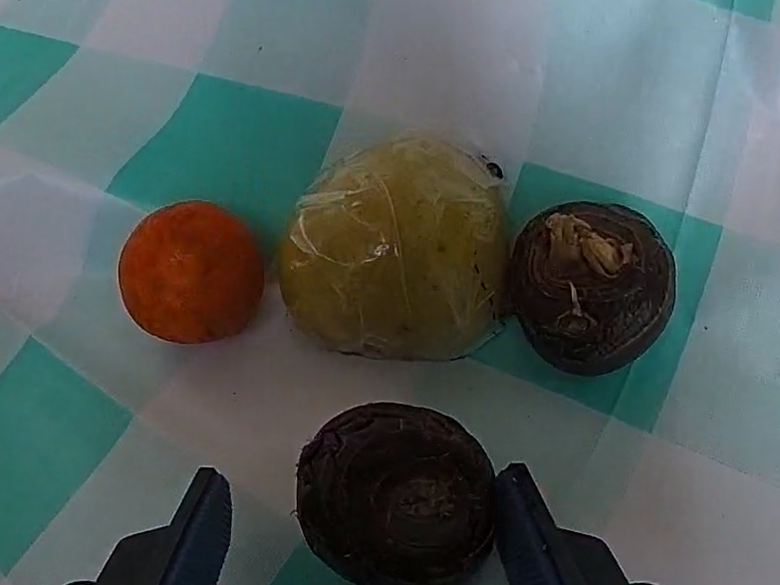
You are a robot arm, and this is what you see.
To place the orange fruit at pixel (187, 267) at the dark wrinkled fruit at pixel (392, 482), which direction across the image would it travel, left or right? right
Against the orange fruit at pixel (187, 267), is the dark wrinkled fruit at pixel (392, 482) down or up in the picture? down
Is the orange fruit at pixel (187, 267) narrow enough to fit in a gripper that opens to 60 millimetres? Yes.
